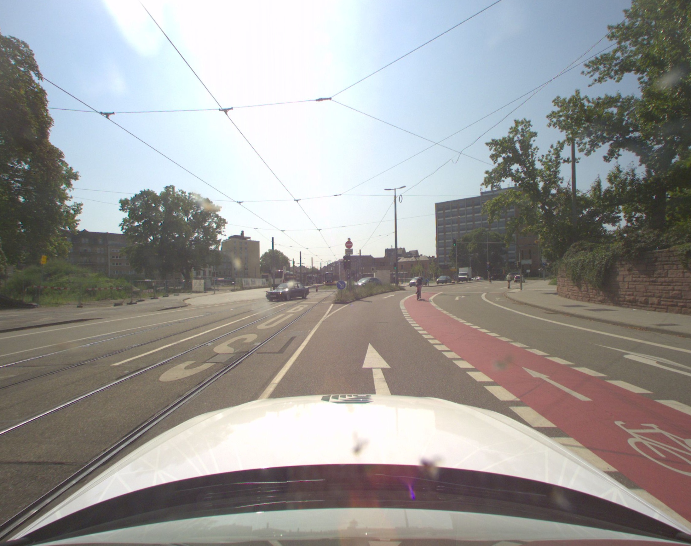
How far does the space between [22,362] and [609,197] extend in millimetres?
32331

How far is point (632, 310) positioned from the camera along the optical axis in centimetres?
1256

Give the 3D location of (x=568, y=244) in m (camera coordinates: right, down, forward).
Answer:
(18.24, -2.28, 25.30)

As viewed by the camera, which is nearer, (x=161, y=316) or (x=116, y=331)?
(x=116, y=331)

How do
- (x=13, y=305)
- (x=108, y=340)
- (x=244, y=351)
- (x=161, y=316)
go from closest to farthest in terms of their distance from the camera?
(x=244, y=351), (x=108, y=340), (x=161, y=316), (x=13, y=305)

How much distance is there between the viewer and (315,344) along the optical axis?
22.8ft

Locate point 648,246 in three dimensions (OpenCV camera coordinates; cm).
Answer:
(1231, -104, 1259)

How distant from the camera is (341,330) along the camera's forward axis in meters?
8.75

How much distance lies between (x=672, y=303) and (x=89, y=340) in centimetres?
1928

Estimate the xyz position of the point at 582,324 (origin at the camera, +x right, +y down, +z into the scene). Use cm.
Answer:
(789, 169, 1028)

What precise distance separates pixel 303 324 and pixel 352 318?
2450 mm

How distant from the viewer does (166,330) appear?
9409 millimetres

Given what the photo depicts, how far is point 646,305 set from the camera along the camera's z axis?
1274cm

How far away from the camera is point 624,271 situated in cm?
1389

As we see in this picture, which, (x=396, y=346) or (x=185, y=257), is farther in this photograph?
(x=185, y=257)

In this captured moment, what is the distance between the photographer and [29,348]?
6.98m

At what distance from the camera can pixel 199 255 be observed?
59.9 m

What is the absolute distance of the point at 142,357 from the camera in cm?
590

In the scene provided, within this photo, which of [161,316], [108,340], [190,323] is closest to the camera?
[108,340]

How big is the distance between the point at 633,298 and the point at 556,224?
45.8ft

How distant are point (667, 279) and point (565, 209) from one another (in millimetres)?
15059

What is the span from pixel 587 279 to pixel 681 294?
552 cm

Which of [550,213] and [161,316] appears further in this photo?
[550,213]
